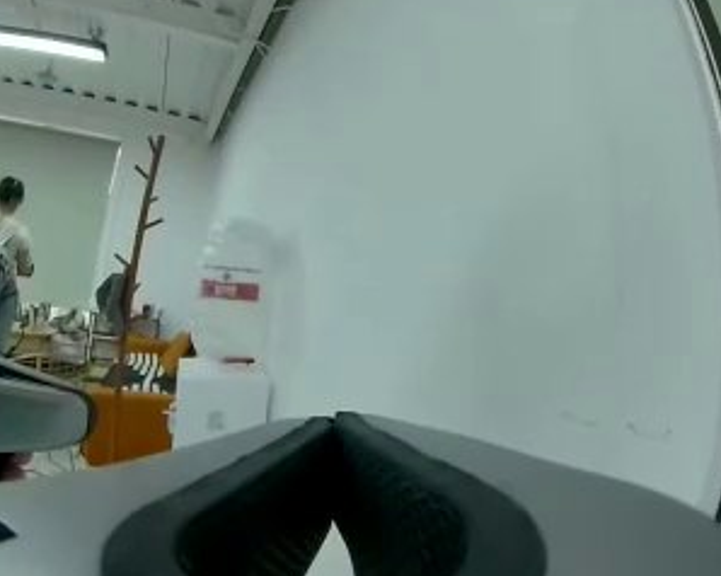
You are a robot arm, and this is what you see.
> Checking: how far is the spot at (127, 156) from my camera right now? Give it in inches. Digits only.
130.4
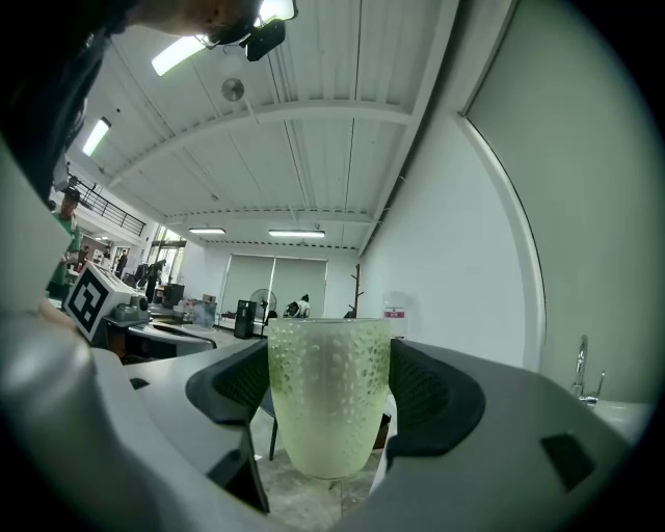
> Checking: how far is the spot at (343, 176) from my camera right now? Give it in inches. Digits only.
80.6
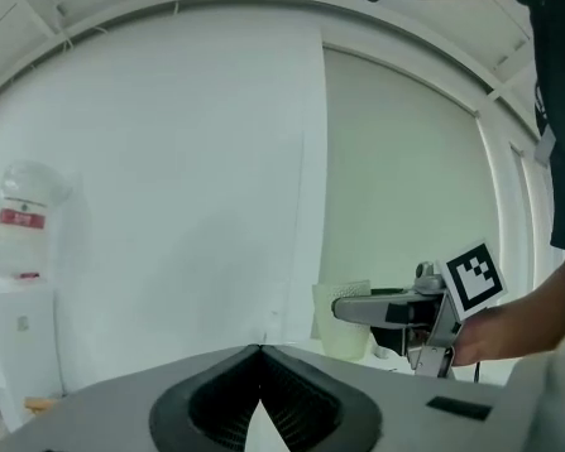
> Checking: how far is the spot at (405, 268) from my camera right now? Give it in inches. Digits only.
33.3
